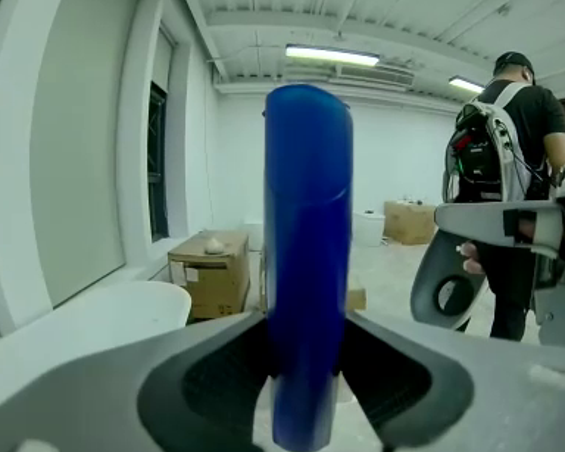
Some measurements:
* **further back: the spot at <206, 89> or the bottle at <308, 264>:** the spot at <206, 89>
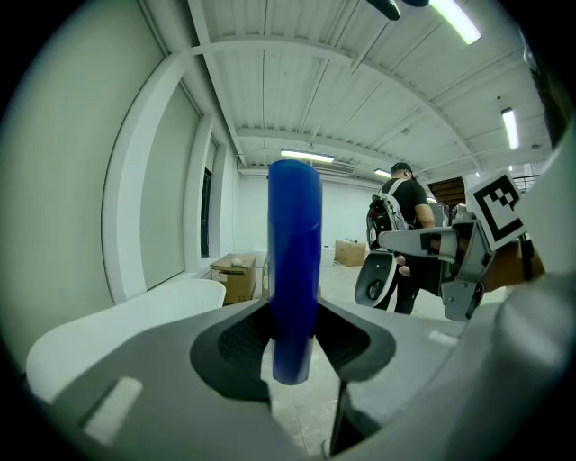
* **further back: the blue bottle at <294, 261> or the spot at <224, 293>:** the spot at <224, 293>
